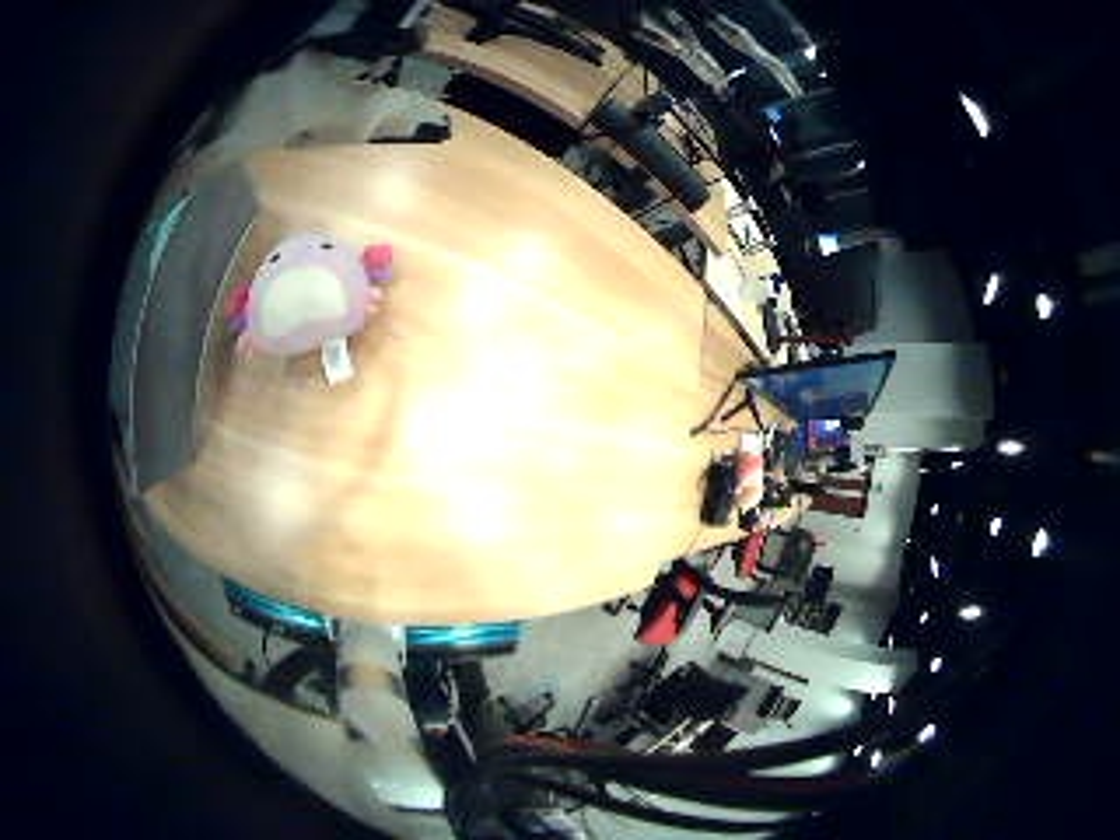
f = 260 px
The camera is 32.3 cm above the work surface.
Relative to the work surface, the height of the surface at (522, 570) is 0.0 cm.
